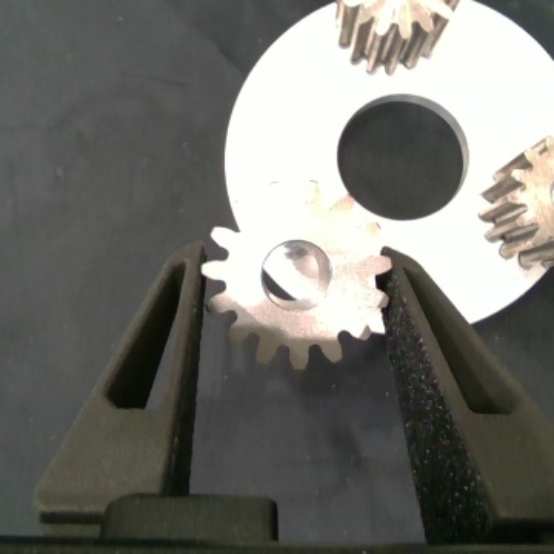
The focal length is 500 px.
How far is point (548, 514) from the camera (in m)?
0.06
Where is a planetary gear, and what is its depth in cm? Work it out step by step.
Pixel: (391, 30)
Opposite edges: (339, 36), (437, 36)
Size in pixels = 437 - 339 = 98 px
Real size ≈ 3.7 cm
Distance from the camera = focal length × real size / size in pixels = 500 × 3.7 / 98 = 18.9 cm
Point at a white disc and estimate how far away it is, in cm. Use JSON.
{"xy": [490, 83], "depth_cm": 19.9}
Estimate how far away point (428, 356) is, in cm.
8.8
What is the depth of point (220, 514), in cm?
6.1
